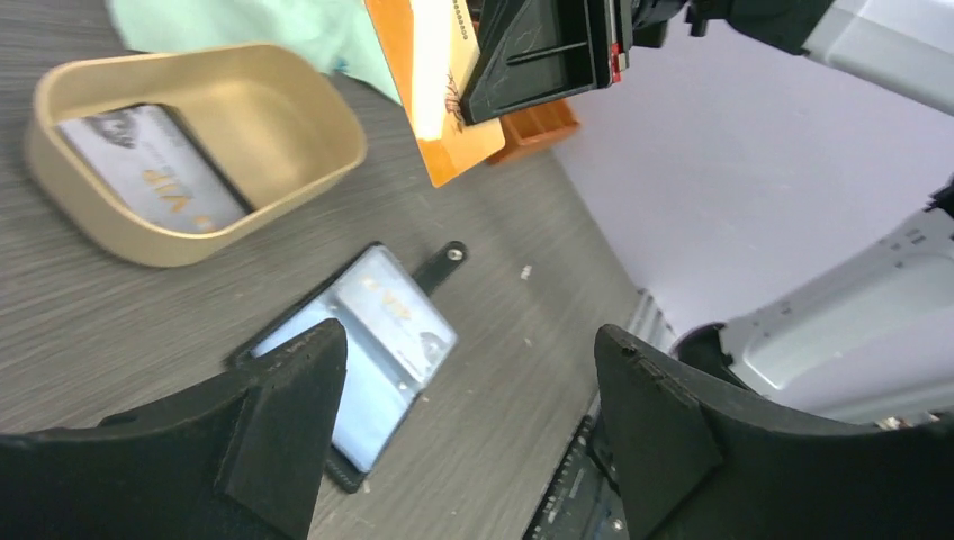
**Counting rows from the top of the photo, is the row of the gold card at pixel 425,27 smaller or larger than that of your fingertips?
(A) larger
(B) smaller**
B

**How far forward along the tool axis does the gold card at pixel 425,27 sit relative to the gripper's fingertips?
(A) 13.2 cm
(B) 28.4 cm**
A

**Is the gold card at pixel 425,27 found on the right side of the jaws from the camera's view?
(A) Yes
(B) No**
B

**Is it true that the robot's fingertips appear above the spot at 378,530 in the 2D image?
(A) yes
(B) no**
A

